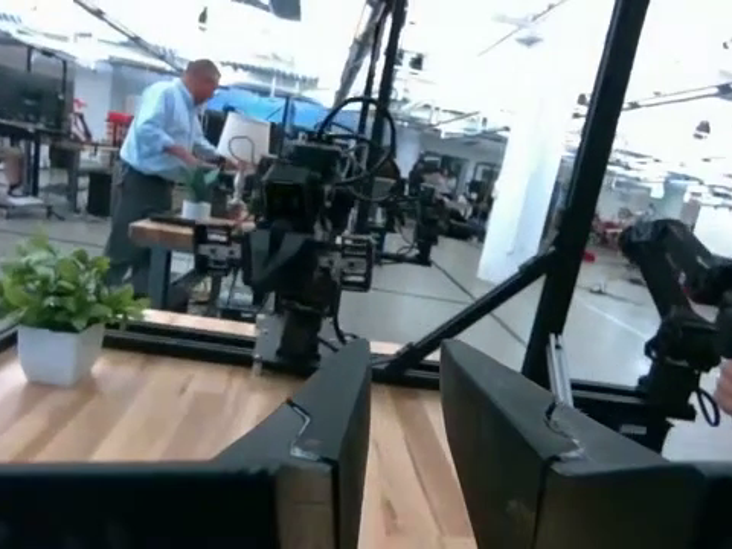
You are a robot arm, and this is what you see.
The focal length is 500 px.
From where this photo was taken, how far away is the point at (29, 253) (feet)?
Approximately 1.7 ft.
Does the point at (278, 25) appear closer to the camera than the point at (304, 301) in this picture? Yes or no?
No.
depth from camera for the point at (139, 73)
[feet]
Approximately 15.1 ft.
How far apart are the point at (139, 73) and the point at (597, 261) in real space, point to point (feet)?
Approximately 16.2 ft.
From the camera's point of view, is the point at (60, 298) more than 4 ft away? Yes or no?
No.
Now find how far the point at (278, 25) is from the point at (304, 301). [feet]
Approximately 15.1 ft.
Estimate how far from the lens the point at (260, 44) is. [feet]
Approximately 15.2 ft.
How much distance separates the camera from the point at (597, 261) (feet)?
Approximately 17.3 ft.
